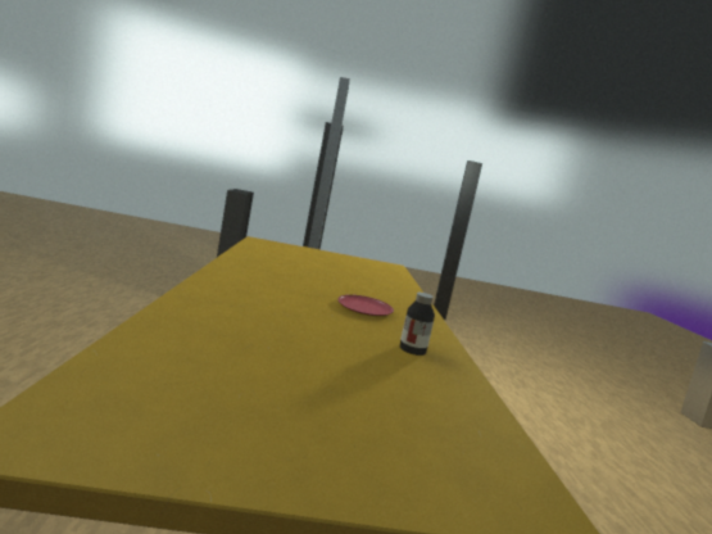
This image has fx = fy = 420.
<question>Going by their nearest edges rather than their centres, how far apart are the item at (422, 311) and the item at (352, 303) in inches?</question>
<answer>4.7</answer>
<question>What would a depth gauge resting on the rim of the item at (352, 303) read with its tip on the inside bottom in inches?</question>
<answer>0.3</answer>
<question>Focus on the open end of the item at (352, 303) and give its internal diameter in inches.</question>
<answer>5.0</answer>
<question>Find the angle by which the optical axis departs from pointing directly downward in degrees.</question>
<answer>78</answer>
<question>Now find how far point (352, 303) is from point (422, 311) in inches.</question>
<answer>10.5</answer>
